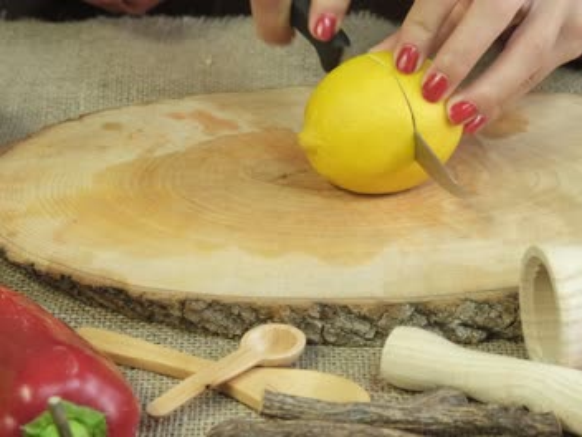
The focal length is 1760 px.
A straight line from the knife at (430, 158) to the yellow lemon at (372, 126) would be 3.4 cm long.
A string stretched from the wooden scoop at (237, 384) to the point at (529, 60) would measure 25.6 cm.
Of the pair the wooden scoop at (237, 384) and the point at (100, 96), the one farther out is the point at (100, 96).
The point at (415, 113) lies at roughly 91.6 cm from the camera.
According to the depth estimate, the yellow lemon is 91.2 cm from the camera.
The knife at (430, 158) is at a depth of 91.5 cm.
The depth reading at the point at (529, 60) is 96.0 cm.
